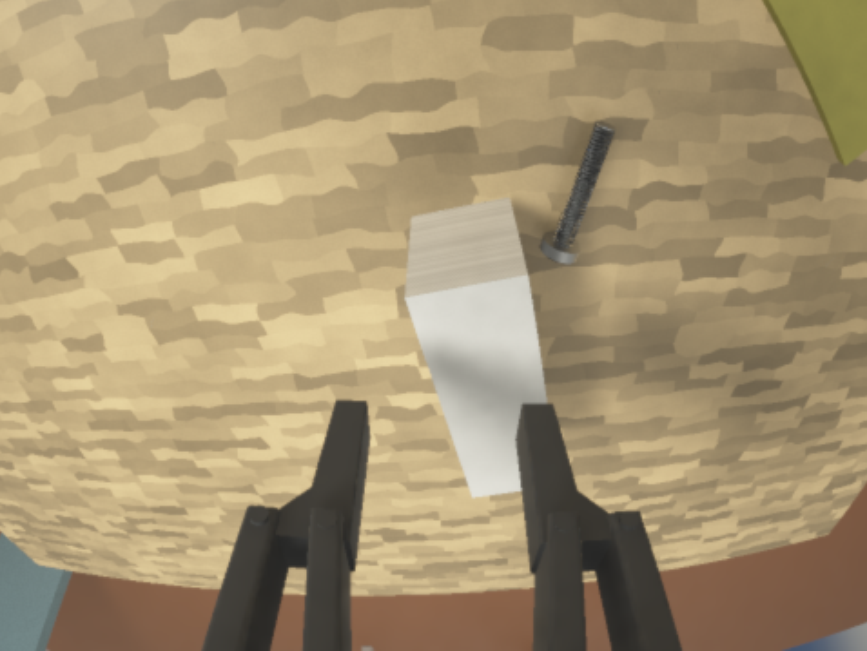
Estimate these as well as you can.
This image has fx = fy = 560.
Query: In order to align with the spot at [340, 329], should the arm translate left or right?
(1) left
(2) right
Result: 1
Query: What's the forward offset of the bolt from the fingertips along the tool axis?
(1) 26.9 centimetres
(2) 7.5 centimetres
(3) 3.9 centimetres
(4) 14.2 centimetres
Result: 2
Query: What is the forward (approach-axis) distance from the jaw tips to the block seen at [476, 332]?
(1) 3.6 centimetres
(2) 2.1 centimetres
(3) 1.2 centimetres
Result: 1
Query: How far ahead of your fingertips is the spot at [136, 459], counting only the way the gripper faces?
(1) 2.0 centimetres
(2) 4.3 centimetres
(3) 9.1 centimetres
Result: 3
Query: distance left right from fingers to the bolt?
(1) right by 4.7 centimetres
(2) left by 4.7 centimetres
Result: 1
